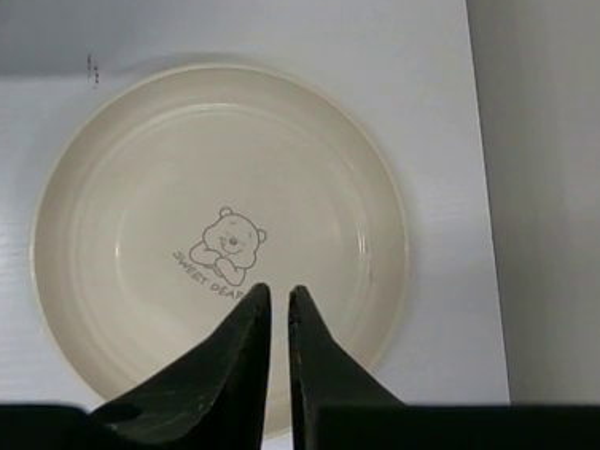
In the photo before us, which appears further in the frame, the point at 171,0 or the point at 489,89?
the point at 489,89

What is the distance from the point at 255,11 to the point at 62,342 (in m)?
0.214

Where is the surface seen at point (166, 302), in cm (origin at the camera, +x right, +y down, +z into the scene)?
(-7.3, 4.2, 34.1)

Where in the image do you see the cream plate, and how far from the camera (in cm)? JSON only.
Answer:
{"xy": [217, 231], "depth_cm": 35.1}

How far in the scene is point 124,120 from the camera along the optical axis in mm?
342

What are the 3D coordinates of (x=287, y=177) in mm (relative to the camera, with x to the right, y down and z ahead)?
(-7, -28, 363)

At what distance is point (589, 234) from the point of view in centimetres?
35.3

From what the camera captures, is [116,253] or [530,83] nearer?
[116,253]

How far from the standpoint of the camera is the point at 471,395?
0.385 metres

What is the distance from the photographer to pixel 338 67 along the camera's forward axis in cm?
37.6

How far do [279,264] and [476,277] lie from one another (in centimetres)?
12.7

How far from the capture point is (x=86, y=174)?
33.4 centimetres

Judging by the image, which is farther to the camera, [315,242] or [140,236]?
[315,242]

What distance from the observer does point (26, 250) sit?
12.82 inches

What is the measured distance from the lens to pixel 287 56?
36.9cm

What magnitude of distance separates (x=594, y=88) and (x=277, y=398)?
1.046ft

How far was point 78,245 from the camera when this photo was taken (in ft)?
1.087

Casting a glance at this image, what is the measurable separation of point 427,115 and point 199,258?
0.166m
